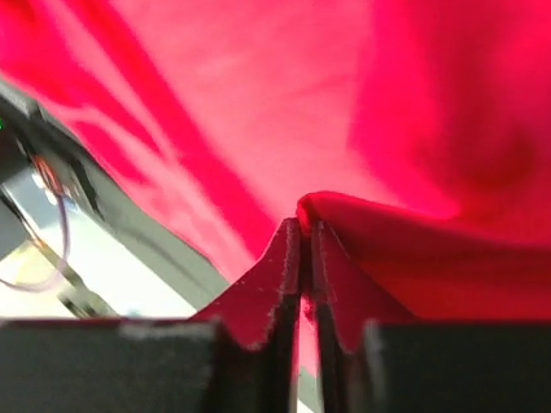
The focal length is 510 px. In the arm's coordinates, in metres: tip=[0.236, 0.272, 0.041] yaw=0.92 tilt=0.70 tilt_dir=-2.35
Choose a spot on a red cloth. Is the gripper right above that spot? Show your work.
Red cloth: pixel (411, 40)
Spot straight below the gripper: (366, 171)
Error right in the image: about 0.010 m
Error up in the image: about 0.053 m
Image right, in the arm's axes = (cos(yaw), sin(yaw)) = (cos(0.92), sin(0.92)) = (0.606, 0.796)
Image up, in the arm's axes = (-sin(yaw), cos(yaw)) = (-0.796, 0.606)
Move = error right * image right + error up * image up = 0.010 * (0.606, 0.796) + 0.053 * (-0.796, 0.606) = (-0.036, 0.040) m
Target = tip + move = (0.236, 0.272) + (-0.036, 0.040) = (0.200, 0.312) m
Distance to move = sqrt((-0.036)^2 + 0.040^2) = 0.054 m
Lined up (within 0.02 m)? 0.054 >= 0.02, so no
